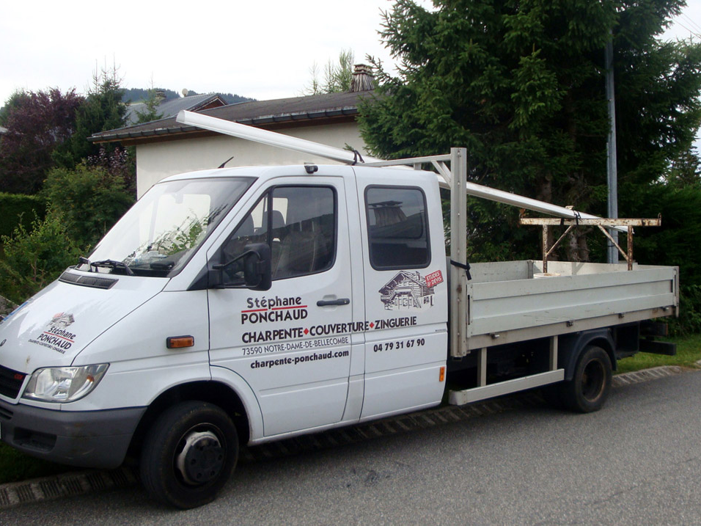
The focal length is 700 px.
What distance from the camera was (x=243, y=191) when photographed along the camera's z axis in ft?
16.0

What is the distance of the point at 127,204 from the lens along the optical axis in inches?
701

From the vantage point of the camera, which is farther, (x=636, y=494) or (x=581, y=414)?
(x=581, y=414)

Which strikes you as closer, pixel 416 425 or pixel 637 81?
pixel 416 425

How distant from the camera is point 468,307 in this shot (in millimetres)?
5787

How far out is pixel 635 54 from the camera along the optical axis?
1135 cm

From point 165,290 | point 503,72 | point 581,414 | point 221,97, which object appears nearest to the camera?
point 165,290

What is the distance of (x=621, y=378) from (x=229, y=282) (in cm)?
626

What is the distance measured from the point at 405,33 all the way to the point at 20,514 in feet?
28.8

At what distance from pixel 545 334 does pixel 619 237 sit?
21.3 feet

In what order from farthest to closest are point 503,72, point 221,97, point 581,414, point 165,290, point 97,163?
1. point 221,97
2. point 97,163
3. point 503,72
4. point 581,414
5. point 165,290

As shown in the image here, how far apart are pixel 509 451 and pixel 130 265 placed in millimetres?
3504

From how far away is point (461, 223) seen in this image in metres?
5.94

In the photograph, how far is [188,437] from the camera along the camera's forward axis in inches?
176

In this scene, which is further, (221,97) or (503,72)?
(221,97)

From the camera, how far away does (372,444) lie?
20.0 ft

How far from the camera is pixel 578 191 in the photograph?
37.7 ft

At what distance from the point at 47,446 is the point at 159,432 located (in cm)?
65

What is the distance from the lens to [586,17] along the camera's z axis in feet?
32.6

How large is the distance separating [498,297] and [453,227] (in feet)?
2.42

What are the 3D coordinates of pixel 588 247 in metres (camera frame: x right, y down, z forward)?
(4.29, -0.28, 12.58)

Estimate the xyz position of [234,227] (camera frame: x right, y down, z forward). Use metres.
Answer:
(-0.80, -0.25, 4.76)

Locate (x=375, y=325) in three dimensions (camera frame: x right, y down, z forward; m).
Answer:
(0.19, 0.48, 5.36)
